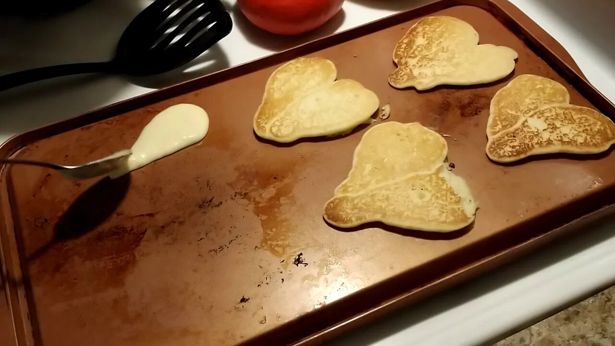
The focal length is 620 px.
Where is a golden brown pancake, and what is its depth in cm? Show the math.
Pixel: (401, 183)
Endpoints: (345, 179), (469, 190)
Apparent span = √((469 - 345)² + (190 - 179)²) = 124 px
Physical span ≈ 8.7 cm
Depth = focal length · physical span / apparent span = 620 · 8.7 / 124 = 43.5 cm
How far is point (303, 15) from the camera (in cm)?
51.6
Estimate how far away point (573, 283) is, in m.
0.40
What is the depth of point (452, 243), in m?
0.41
